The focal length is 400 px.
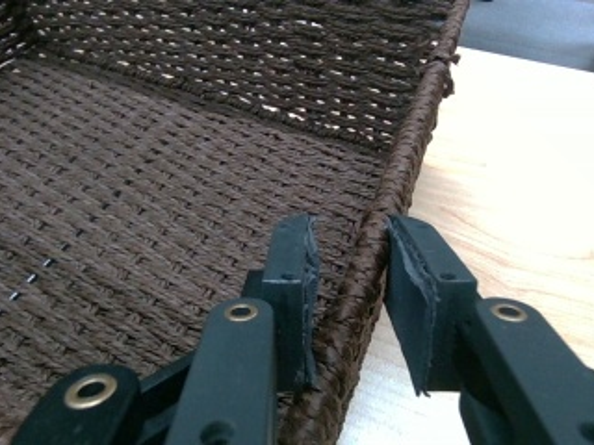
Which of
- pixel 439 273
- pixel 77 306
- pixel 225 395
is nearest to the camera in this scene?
pixel 225 395

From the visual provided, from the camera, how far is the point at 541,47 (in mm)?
1548

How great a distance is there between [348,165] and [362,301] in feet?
0.638

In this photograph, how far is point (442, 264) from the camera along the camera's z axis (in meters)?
0.078

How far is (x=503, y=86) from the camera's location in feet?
1.172

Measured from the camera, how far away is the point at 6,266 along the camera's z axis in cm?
23.2

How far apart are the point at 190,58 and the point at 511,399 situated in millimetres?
317

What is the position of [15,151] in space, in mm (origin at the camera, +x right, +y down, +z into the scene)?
(-200, -51, 294)

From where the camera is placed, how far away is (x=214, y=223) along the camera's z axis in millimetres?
247

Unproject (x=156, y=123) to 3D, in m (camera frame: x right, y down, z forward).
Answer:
(-0.106, -0.076, 0.311)

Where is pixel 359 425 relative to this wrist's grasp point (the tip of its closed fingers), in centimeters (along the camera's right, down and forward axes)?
(1.5, 8.7, 7.3)

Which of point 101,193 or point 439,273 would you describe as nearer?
point 439,273

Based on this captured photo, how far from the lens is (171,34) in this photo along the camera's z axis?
30.5 cm

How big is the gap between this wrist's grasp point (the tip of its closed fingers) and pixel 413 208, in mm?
169

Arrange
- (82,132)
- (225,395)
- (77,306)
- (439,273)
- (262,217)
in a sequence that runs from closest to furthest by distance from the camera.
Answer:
(225,395) → (439,273) → (77,306) → (262,217) → (82,132)

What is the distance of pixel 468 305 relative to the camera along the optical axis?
0.072m

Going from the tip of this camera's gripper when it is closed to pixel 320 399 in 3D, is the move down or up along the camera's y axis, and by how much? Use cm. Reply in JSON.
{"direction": "down", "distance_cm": 2.7}

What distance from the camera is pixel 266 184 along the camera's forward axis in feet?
0.876

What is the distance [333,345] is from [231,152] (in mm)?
223

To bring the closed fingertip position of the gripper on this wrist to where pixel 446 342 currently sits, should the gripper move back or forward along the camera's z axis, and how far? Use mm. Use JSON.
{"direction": "back", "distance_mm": 37}

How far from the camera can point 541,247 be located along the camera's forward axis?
0.244 m

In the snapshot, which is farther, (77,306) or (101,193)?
(101,193)

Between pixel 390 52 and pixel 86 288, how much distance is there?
0.219m

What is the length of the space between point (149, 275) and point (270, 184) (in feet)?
0.306

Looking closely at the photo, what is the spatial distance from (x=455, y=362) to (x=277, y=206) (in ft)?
0.619

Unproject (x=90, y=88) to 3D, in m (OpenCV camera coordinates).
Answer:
(-0.171, -0.112, 0.341)
